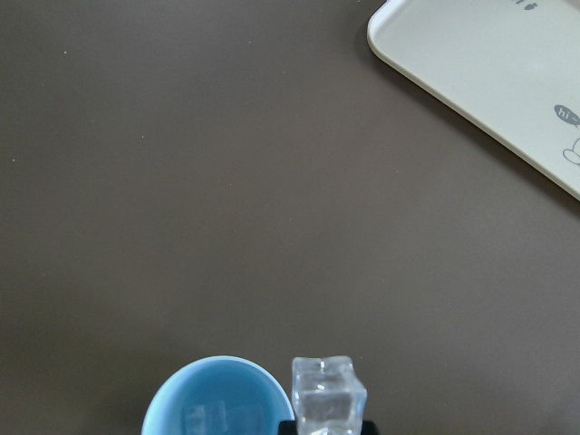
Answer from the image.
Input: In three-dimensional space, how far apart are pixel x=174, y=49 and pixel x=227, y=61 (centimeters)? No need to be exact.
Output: Around 5 centimeters, point to point.
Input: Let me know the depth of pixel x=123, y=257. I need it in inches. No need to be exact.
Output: I'd estimate 12 inches.
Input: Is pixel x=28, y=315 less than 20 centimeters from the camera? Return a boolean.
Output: False
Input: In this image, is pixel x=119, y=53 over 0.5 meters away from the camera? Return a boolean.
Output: False
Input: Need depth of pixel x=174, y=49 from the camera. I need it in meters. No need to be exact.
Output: It's roughly 0.38 meters from the lens.
